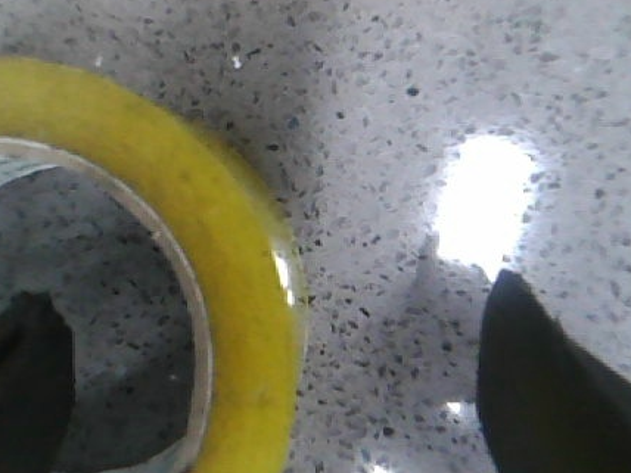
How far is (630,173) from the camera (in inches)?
6.75

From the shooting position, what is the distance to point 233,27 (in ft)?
0.57

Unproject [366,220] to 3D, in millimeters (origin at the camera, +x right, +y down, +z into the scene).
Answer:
(12, -4, 174)

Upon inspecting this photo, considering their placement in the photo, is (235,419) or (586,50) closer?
(235,419)

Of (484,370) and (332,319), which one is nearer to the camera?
(484,370)

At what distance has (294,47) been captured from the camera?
17.3 centimetres

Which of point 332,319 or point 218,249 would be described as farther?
point 332,319

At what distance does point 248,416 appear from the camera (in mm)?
128

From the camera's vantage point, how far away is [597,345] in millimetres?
174

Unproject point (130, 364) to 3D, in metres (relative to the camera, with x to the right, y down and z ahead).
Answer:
(-0.045, 0.031, 0.178)

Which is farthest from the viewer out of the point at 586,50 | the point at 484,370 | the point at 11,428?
the point at 586,50

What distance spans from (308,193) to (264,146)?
1.6 cm

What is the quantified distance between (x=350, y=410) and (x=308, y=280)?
3.2 centimetres

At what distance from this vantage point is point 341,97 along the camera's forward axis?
0.17 meters

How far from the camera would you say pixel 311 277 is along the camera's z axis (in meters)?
0.17

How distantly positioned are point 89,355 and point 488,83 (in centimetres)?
11.7

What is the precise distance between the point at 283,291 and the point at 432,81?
7.2cm

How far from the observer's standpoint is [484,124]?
0.565ft

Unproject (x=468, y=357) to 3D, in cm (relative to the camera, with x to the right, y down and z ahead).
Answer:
(3.6, 2.8, 17.5)

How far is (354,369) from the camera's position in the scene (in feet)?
0.58

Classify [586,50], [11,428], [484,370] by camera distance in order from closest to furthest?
[11,428]
[484,370]
[586,50]

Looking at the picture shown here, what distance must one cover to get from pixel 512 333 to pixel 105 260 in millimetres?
105

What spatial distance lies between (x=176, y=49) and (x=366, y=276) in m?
0.07
